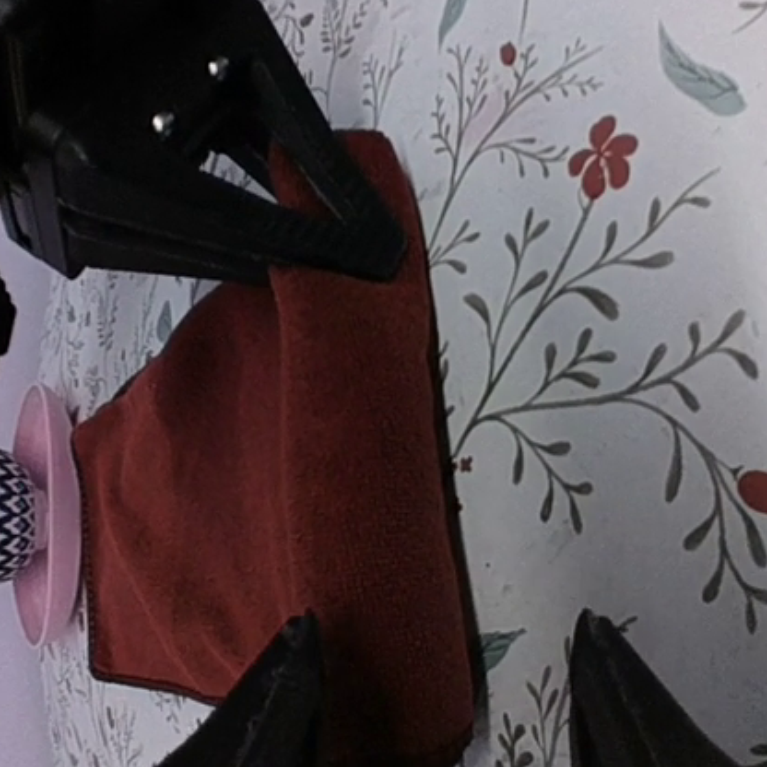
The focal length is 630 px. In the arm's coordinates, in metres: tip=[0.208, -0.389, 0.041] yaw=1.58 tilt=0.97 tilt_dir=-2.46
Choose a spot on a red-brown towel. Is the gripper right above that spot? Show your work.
Red-brown towel: pixel (264, 472)
Going straight down, the gripper lands at: (567, 609)
Offset right in the image ≈ -0.100 m
Offset up in the image ≈ 0.029 m
Image right, in the arm's axes = (cos(yaw), sin(yaw)) = (cos(1.58), sin(1.58)) = (-0.009, 1.000)
Image up, in the arm's axes = (-sin(yaw), cos(yaw)) = (-1.000, -0.009)
Move = offset right × image right + offset up × image up = -0.100 × (-0.009, 1.000) + 0.029 × (-1.000, -0.009) = (-0.028, -0.100) m
Target = tip + move = (0.208, -0.389) + (-0.028, -0.100) = (0.180, -0.489) m
Length of the move = √((-0.028)² + (-0.100)²) = 0.104 m
Lined up (within 0.02 m)? 0.104 ≥ 0.02, so no
